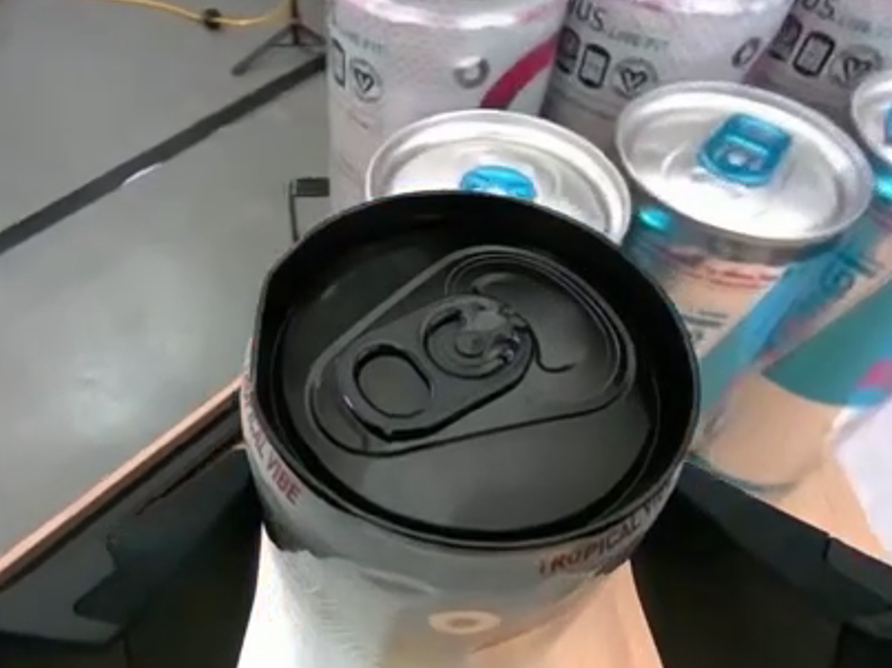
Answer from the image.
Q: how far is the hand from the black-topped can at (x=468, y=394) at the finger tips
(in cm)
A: 2.6 cm
